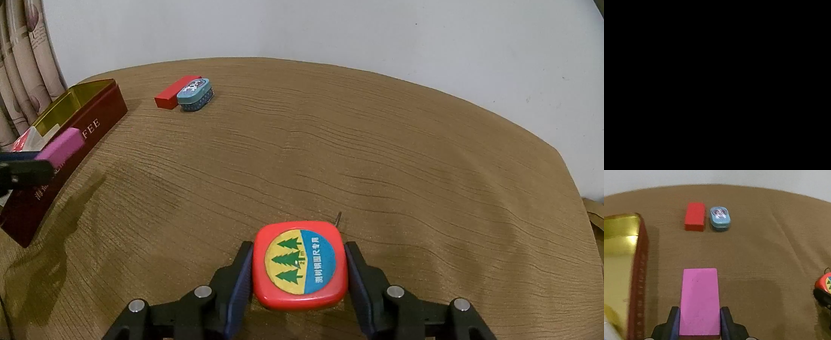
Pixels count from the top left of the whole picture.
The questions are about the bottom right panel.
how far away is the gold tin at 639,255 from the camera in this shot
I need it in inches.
6.8 in
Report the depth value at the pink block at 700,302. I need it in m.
0.120 m
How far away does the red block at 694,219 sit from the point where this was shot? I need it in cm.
23.4 cm
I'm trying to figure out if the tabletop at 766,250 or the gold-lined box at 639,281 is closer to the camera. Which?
The gold-lined box
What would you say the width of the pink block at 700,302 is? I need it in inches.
1.2 in
